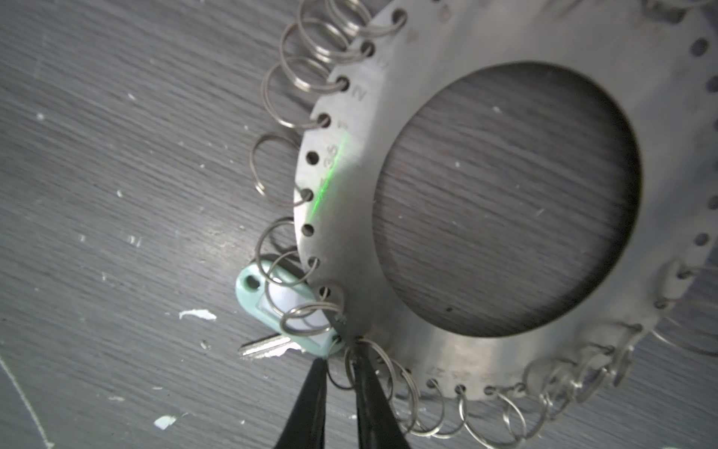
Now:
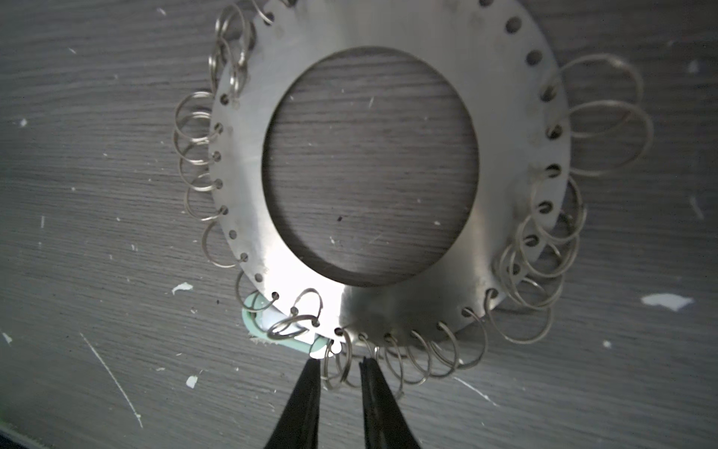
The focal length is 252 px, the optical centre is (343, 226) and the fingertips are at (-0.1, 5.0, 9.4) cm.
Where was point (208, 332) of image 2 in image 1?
[216, 374]
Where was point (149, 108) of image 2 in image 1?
[244, 73]
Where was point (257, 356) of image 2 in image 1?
[278, 414]
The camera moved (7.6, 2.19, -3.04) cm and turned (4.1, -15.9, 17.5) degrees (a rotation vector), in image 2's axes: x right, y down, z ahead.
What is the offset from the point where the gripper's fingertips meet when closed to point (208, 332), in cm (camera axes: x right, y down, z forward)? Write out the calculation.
Match in image 1: (216, 374)
Lens distortion: small
Without the rotation = (216, 374) rotated by (-4.1, 15.9, -17.5) degrees = (340, 408)
Parallax in x = 340 - 208 = 132 px
Pixels from centre = 340 - 343 = -3 px
Depth = (focal length * move right - pixels from centre * move ahead) / parallax = (252 * 7.6 - (-3) * (-3.04)) / 132 = (1915.2 - 9.12) / 132 = 1906.08 / 132 = 14.4 cm
Right of the camera ~ -7.7 cm
Down from the camera ~ 5.7 cm
Offset = (right, down, depth) - fingertips = (-7.7, 5.7, 14.4) - (-0.1, 5.0, 9.4) = (-7.6, 0.7, 5.0) cm
Between the fingers? no
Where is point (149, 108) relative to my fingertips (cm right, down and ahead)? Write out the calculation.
Match in image 1: (244, 73)
Lens distortion: small
Without the rotation = (244, 73) rotated by (-4.1, 15.9, -17.5) degrees = (286, 130)
Parallax in x = 286 - 149 = 137 px
Pixels from centre = 286 - 343 = -57 px
Depth = (focal length * move right - pixels from centre * move ahead) / parallax = (252 * 7.6 - (-57) * (-3.04)) / 137 = (1915.2 - 173.28) / 137 = 1741.92 / 137 = 12.7 cm
Right of the camera ~ -9.7 cm
Down from the camera ~ -5.7 cm
Offset = (right, down, depth) - fingertips = (-9.7, -5.7, 12.7) - (-0.1, 5.0, 9.4) = (-9.6, -10.7, 3.3) cm
Between the fingers? no
